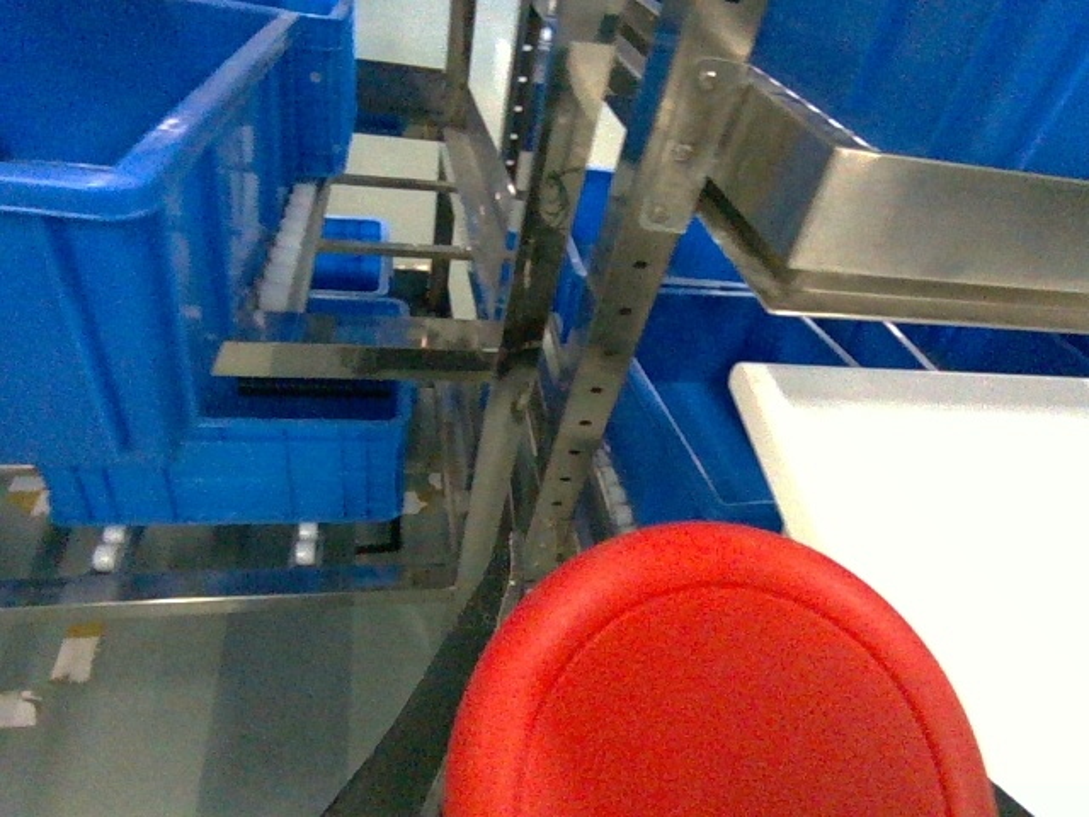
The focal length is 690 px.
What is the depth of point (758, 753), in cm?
6.6
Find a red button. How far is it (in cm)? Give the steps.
Pixel: (725, 679)
Edges: (475, 669), (941, 669)
Span in the image = 941 - 475 = 466 px
True span ≈ 4.6 cm
Distance from the camera = focal length · true span / span in the image = 690 · 4.6 / 466 = 6.8 cm
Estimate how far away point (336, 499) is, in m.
0.87
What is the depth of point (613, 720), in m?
0.07
